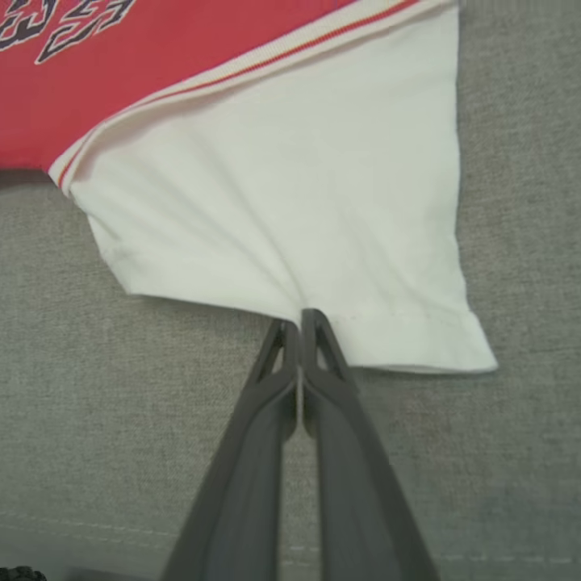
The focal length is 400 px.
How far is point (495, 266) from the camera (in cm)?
10.6
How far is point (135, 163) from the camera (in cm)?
14.6
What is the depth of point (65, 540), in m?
0.138
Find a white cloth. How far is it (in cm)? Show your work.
Pixel: (265, 196)
Endpoints: (93, 230), (458, 190)
Apparent size = sqrt((458 - 93)**2 + (230 - 190)**2) = 367 px
Actual size ~ 12.3 cm
Distance from the camera = focal length * actual size / apparent size = 400 * 12.3 / 367 = 13.4 cm
